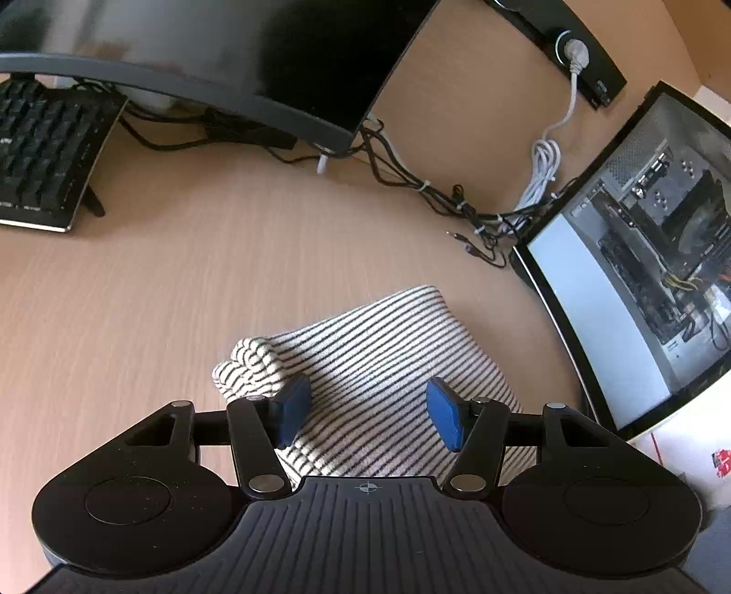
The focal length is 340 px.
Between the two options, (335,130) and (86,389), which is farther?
(335,130)

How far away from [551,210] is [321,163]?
359 mm

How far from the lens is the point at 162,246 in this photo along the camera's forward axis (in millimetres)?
211

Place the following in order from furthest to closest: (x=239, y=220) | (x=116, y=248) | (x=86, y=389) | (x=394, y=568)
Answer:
(x=239, y=220)
(x=116, y=248)
(x=86, y=389)
(x=394, y=568)

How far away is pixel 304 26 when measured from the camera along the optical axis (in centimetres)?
16.4

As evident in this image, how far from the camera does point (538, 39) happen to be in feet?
1.035

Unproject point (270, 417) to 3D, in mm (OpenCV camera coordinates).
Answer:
(-30, 36, 95)

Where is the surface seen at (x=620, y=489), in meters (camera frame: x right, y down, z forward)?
(0.051, 0.039, 0.047)

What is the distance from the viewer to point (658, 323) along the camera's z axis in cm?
29.6

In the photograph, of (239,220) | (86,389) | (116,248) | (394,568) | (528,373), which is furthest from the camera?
(528,373)

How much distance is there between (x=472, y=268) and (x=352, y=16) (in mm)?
343

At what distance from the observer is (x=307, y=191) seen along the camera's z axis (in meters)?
0.349

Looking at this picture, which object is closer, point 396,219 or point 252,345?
point 252,345

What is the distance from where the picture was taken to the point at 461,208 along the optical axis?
0.507 m

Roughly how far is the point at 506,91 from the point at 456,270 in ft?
0.896

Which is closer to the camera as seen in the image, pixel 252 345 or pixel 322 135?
pixel 252 345

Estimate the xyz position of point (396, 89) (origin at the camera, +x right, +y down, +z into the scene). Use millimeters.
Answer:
(33, -270, 379)

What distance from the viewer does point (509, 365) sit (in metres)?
0.344

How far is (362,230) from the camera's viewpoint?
35.5 cm

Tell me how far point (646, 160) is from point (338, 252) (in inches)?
17.37

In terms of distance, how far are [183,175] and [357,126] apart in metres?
0.170

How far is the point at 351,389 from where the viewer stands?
0.477 feet

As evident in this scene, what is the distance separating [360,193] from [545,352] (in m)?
0.317
